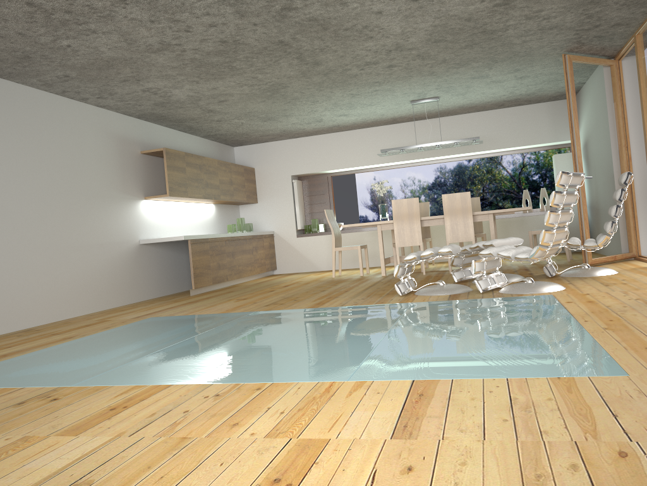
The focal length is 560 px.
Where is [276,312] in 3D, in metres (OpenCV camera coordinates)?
(-0.41, 0.76, 4.90)

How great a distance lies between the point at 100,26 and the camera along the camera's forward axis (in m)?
4.44

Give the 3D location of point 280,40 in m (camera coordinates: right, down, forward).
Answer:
(-0.39, -1.70, 5.14)

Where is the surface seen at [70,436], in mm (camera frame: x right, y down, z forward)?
(-916, 759, 2027)

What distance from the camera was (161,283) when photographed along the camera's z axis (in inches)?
307

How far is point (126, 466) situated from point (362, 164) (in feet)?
28.0

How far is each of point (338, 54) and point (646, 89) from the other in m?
3.18

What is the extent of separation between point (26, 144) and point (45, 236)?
0.95 meters

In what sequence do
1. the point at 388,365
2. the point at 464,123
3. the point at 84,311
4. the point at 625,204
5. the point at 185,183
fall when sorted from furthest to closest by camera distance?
1. the point at 464,123
2. the point at 185,183
3. the point at 625,204
4. the point at 84,311
5. the point at 388,365

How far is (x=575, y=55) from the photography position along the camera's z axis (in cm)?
639

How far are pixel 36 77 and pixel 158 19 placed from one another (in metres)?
1.91

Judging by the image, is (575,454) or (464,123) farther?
(464,123)

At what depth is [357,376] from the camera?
248cm

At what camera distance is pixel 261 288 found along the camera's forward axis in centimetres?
752

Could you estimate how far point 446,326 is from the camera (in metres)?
3.51

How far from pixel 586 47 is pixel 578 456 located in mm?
5898

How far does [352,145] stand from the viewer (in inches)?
392

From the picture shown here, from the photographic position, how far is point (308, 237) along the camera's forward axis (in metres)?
10.2

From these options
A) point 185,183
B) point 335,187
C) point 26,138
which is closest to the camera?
point 26,138

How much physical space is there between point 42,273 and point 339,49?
3770 mm

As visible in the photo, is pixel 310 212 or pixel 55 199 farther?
pixel 310 212

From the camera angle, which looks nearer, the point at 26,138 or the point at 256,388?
the point at 256,388

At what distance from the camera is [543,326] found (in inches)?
127
